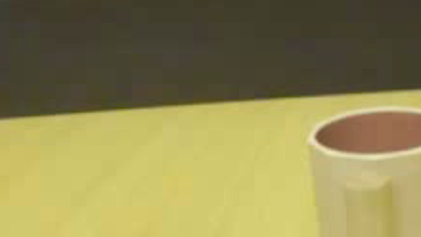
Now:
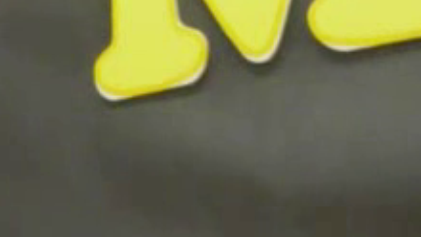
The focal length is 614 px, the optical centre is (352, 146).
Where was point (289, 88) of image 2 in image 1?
out of view
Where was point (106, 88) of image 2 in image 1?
out of view
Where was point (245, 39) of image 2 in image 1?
out of view
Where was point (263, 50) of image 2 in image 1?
out of view
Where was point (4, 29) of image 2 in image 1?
out of view
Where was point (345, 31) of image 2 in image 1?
out of view
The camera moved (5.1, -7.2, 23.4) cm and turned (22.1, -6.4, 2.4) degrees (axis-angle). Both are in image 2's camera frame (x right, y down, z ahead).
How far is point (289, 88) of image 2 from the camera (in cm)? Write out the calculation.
Match in image 1: out of view, so can't triangulate
Depth by eye ≈ 46.6 cm
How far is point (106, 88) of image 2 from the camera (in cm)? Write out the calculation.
Match in image 1: out of view, so can't triangulate
Depth by eye ≈ 50.0 cm
